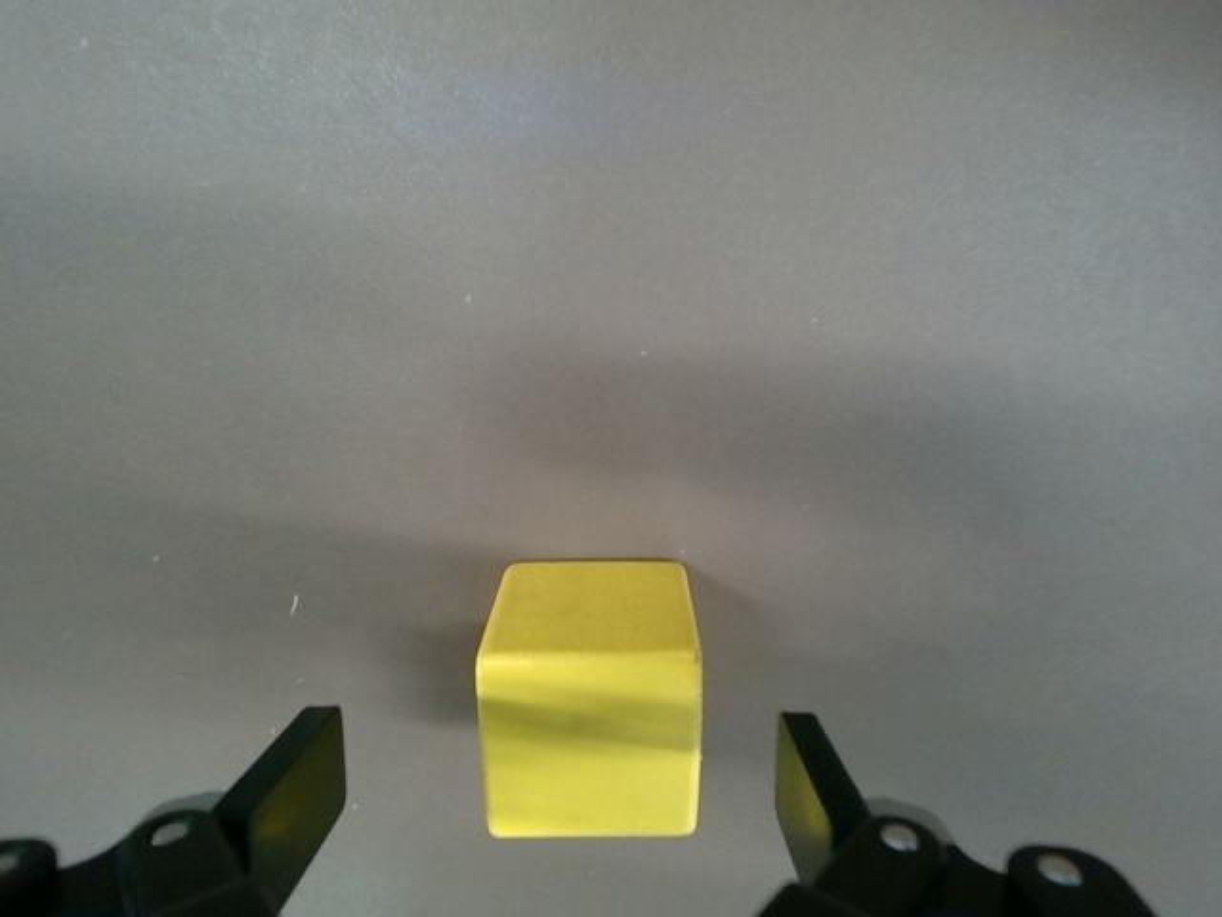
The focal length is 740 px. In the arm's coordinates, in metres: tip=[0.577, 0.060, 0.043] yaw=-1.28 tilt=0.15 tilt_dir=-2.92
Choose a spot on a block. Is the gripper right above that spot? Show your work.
Block: pixel (590, 696)
Spot straight below the gripper: (567, 730)
Gap right in the picture ≈ 0.006 m
Gap up in the picture ≈ 0.009 m
Picture right, in the arm's axes = (cos(yaw), sin(yaw)) = (cos(-1.28), sin(-1.28)) = (0.287, -0.958)
Picture up, in the arm's axes = (-sin(yaw), cos(yaw)) = (0.958, 0.287)
Move = gap right · picture right + gap up · picture up = 0.006 · (0.287, -0.958) + 0.009 · (0.958, 0.287) = (0.010, -0.003) m
Goal = tip + move = (0.577, 0.060) + (0.010, -0.003) = (0.587, 0.057) m
Length of the move = √(0.010² + (-0.003)²) = 0.010 m
Lined up (within 0.02 m)? 0.010 < 0.02, so yes
